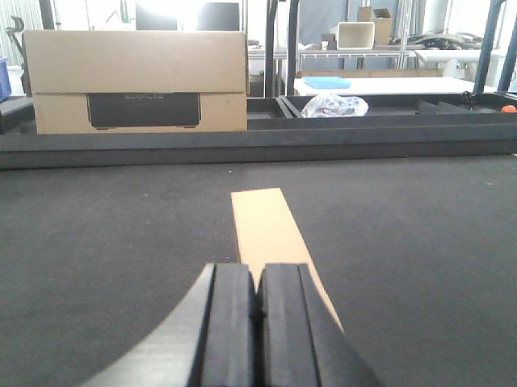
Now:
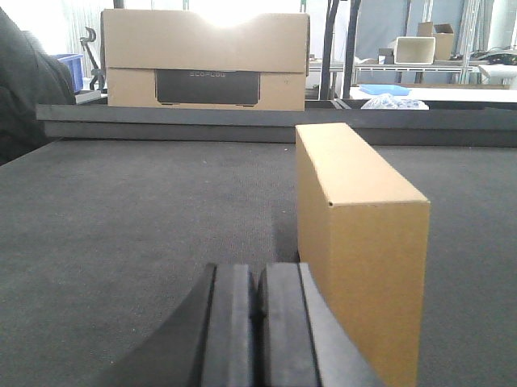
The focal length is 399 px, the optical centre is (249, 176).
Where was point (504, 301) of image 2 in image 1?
[431, 357]
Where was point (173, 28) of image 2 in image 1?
[103, 50]
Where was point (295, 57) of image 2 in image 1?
[234, 77]
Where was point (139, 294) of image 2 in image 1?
out of view
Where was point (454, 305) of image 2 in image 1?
[386, 368]
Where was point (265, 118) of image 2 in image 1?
[207, 139]
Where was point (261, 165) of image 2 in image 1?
[204, 195]
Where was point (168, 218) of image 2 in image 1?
[106, 278]
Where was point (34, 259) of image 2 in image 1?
out of view
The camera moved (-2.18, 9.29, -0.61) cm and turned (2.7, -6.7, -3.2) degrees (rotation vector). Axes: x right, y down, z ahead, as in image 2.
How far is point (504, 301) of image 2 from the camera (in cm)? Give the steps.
Same point in image 1: (431, 357)
Lens distortion: small
Without the rotation = (431, 357) rotated by (-2.7, 6.7, 3.2) degrees = (484, 405)
Parallax in y = 405 - 301 = 104 px
Pixels from centre = 405 - 176 = 229 px
Depth = (focal length * move down - pixels from centre * move ahead) / parallax = (399 * 9.29 - 229 * (-0.61)) / 104 = (3706.71 - (-139.69)) / 104 = 3846.4 / 104 = 37.0 cm
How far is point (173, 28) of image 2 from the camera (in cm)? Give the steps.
Same point in image 1: (103, 50)
Lens distortion: small
Without the rotation = (103, 50) rotated by (-2.7, 6.7, 3.2) degrees = (162, 68)
Parallax in y = 68 - 28 = 40 px
Pixels from centre = 68 - 176 = -108 px
Depth = (focal length * move down - pixels from centre * move ahead) / parallax = (399 * 9.29 - (-108) * (-0.61)) / 40 = (3706.71 - 65.88) / 40 = 3640.83 / 40 = 91.0 cm
